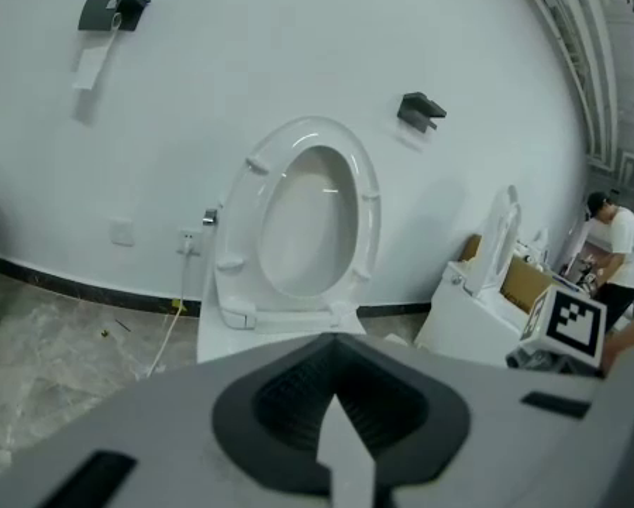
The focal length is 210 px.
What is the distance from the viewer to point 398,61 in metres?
0.60

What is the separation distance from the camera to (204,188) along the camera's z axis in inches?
25.96

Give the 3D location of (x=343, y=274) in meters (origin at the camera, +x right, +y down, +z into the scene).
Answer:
(0.058, 0.047, 0.477)

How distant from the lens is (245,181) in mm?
366

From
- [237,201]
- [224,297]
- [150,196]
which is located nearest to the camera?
[237,201]

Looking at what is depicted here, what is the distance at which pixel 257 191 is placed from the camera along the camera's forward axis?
0.37 meters

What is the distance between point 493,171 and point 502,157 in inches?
4.98

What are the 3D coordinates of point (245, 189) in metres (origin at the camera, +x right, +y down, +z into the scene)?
(-0.131, -0.115, 0.369)

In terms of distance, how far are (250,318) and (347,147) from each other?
1.350 ft

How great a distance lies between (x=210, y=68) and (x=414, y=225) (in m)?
1.09

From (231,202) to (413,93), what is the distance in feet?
2.54

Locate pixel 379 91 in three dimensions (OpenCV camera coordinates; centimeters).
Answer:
(23.1, -61.7, 64.7)

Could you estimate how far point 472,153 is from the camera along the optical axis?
91.1 centimetres

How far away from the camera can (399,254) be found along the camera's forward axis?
1.09 m

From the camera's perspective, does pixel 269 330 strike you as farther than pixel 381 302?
No

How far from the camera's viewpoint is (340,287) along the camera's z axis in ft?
1.61

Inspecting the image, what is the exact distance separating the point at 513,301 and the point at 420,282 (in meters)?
0.57

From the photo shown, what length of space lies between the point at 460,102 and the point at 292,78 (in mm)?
822

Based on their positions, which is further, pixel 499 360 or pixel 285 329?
pixel 499 360

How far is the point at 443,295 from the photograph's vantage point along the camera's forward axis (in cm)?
95.2

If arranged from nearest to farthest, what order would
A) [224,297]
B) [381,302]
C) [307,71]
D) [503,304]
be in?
1. [224,297]
2. [307,71]
3. [503,304]
4. [381,302]

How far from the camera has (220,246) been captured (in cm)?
37.4

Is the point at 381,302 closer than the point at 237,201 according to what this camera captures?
No
